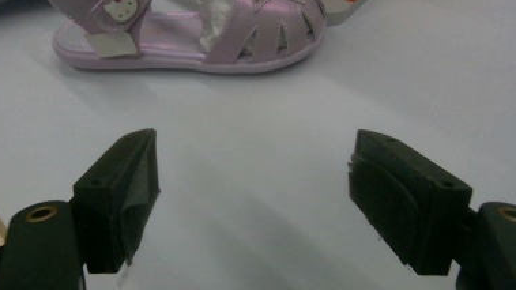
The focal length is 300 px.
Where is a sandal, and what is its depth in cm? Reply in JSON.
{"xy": [120, 36], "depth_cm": 16.3}
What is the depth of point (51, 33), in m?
0.216
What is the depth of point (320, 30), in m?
0.190
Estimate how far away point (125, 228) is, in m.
0.071
